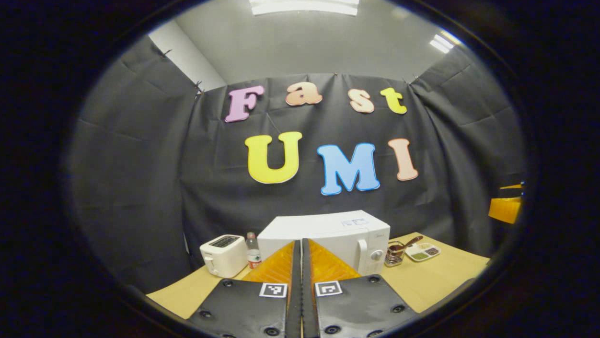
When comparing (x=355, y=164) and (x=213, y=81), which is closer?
(x=355, y=164)

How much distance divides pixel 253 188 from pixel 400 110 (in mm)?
1287

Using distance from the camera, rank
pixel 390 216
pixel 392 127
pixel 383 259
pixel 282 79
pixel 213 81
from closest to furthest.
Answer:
1. pixel 383 259
2. pixel 390 216
3. pixel 392 127
4. pixel 282 79
5. pixel 213 81

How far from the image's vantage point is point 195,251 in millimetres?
755

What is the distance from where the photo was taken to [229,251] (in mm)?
496

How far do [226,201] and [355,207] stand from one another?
749mm

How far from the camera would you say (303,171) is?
0.865 metres

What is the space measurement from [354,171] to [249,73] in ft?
8.377

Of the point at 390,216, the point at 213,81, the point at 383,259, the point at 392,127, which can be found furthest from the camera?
the point at 213,81

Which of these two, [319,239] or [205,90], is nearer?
[319,239]

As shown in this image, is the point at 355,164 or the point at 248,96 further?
the point at 248,96

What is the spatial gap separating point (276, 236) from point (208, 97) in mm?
1339

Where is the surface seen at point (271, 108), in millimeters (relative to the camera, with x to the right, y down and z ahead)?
(-198, -485, 984)

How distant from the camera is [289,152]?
0.882 m

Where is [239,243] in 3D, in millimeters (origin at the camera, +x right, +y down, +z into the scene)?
(-276, 389, 591)

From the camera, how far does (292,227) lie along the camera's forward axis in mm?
527

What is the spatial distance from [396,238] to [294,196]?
696mm

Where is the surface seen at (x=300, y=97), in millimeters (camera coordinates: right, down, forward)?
(7, -587, 1000)

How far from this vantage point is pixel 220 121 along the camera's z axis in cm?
95.2

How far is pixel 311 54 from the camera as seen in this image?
5.524ft

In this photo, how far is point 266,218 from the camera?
0.808m

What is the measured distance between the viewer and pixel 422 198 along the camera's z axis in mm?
761

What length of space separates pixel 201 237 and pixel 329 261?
1071 mm
